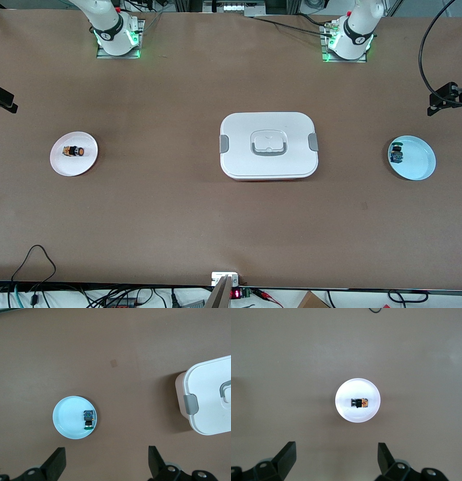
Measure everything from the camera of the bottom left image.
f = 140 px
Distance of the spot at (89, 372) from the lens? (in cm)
57.7
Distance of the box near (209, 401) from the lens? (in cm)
42.9
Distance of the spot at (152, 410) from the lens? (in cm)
59.2
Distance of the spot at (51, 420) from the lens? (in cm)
60.0
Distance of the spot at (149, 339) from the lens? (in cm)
56.2
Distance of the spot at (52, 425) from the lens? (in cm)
60.2
